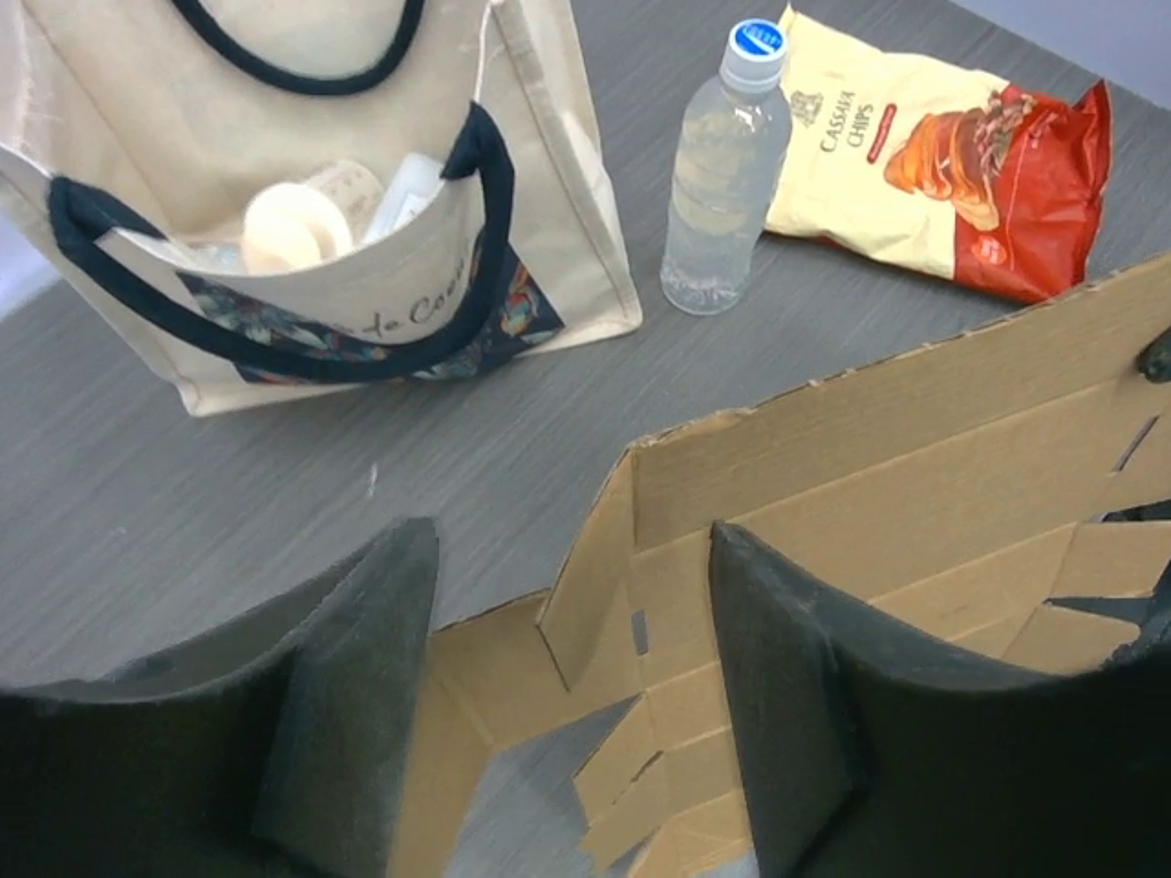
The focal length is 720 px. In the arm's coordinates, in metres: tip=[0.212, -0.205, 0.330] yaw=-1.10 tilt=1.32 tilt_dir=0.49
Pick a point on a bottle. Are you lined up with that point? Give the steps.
Bottle: at (738, 123)
Where the gripper would land if it went straight down: (572, 538)
Offset right in the picture ≈ 0.078 m
Offset up in the picture ≈ 0.271 m
Picture right, in the arm's axes = (cos(yaw), sin(yaw)) = (cos(-1.10), sin(-1.10)) = (0.454, -0.891)
Picture up, in the arm's axes = (-sin(yaw), cos(yaw)) = (0.891, 0.454)
Move = offset right × picture right + offset up × picture up = 0.078 × (0.454, -0.891) + 0.271 × (0.891, 0.454) = (0.277, 0.054) m
Target = tip + move = (0.212, -0.205) + (0.277, 0.054) = (0.489, -0.151) m
Length of the move = √(0.277² + 0.054²) = 0.282 m
Lined up (within 0.02 m)? 0.282 ≥ 0.02, so no
